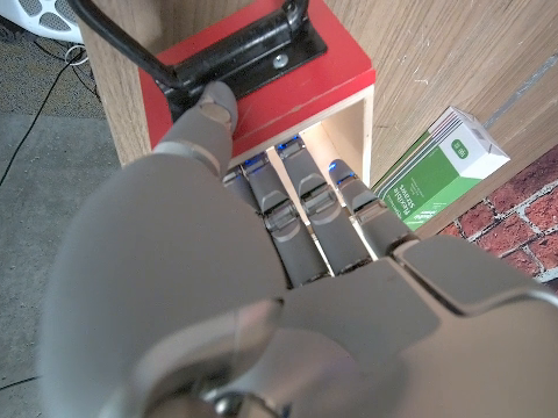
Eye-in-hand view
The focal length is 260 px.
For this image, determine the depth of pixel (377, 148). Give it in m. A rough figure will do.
0.34 m

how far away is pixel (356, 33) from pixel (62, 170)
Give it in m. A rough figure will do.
1.14 m

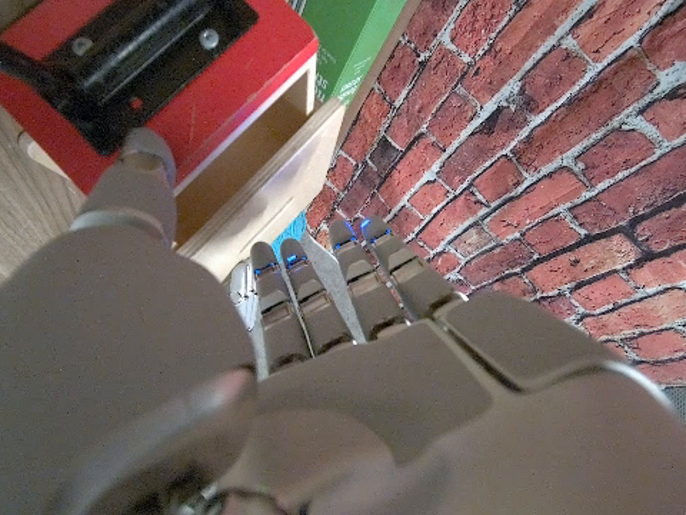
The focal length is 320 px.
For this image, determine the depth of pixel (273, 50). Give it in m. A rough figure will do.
0.13 m

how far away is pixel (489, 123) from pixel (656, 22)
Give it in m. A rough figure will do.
0.22 m

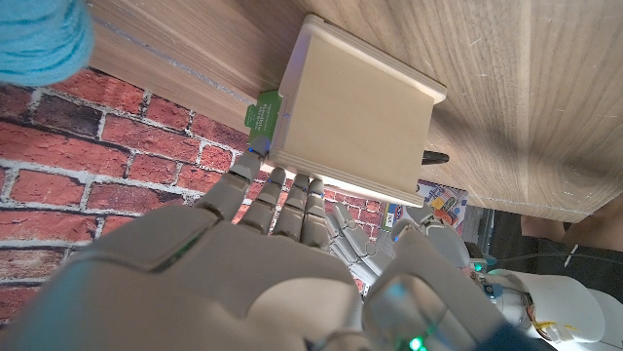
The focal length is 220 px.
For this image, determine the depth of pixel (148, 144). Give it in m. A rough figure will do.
0.51 m

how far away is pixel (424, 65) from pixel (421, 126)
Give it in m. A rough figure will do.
0.05 m

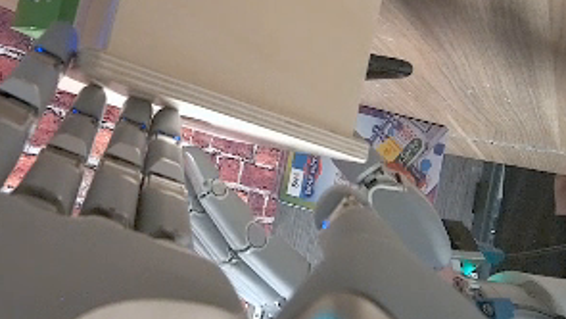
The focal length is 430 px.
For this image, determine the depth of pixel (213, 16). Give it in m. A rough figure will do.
0.17 m

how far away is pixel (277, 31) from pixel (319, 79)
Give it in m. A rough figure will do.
0.03 m

